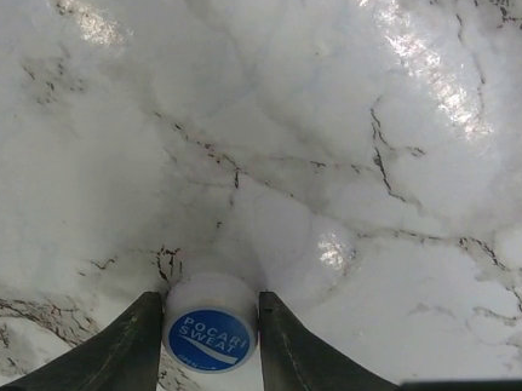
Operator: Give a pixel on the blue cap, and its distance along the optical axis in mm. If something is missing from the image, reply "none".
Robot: (210, 333), 140 mm
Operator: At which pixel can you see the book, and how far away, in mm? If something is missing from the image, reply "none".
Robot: none
